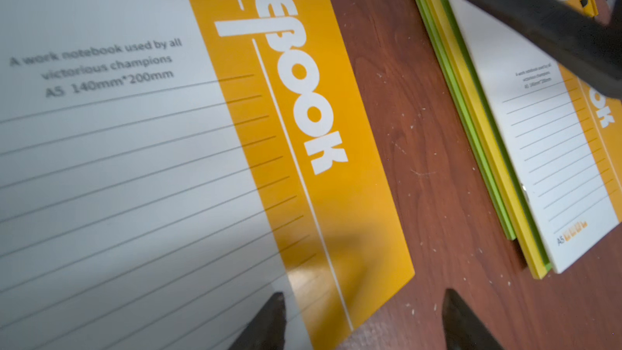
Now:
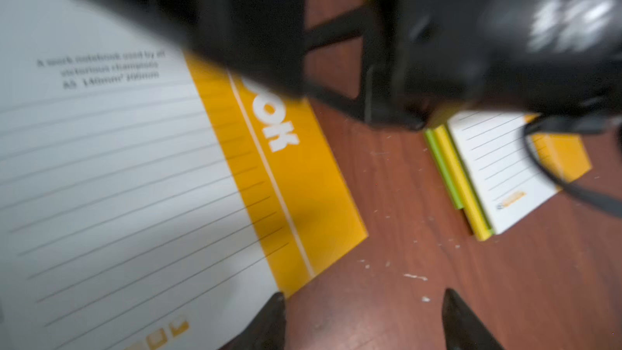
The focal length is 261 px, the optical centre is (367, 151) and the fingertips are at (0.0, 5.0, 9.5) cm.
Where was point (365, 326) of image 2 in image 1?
out of view
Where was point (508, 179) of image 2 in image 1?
[570, 206]
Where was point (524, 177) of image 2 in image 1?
[586, 204]
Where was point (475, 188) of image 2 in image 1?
[531, 215]
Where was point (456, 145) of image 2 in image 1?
[510, 163]
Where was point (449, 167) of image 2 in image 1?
[500, 188]
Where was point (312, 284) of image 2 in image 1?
[353, 339]
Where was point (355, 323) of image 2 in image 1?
out of view
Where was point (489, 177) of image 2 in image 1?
[550, 204]
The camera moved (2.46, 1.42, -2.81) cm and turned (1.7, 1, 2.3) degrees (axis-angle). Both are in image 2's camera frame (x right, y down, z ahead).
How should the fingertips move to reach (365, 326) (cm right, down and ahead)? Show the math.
Same point in image 1: out of view, so can't triangulate
Depth ≈ 15.1 cm
Right of the camera ≈ -0.1 cm
Down from the camera ≈ 9.5 cm
From the fingertips = (right, down, depth) − fingertips = (-0.1, 9.5, 15.1) − (0.0, 5.0, 9.5) = (-0.1, 4.5, 5.6) cm
Between the fingers? no
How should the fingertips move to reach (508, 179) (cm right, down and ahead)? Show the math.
Same point in image 1: (570, 206)
Lens distortion: small
Corrected for the turn = (570, 206) rotated by (-1.7, -1, -2.3) degrees = (566, 205)
Shift in x = 566 − 508 = 58 px
Pixels from centre = 566 − 367 = 199 px
Depth = (focal length × move right − pixels from centre × move ahead) ÷ shift = (261 × 2.46 − 199 × (-2.81)) ÷ 58 = (642.06 − (-559.19)) ÷ 58 = 1201.25 ÷ 58 = 20.7 cm
Right of the camera = (x − centre x) × depth ÷ focal length = (508 − 367) × 20.7 ÷ 261 = 11.2 cm
Down from the camera = (y − centre y) × depth ÷ focal length = (179 − 151) × 20.7 ÷ 261 = 2.2 cm
From the fingertips = (right, down, depth) − fingertips = (11.2, 2.2, 20.7) − (0.0, 5.0, 9.5) = (11.2, -2.8, 11.2) cm
Between the fingers? no
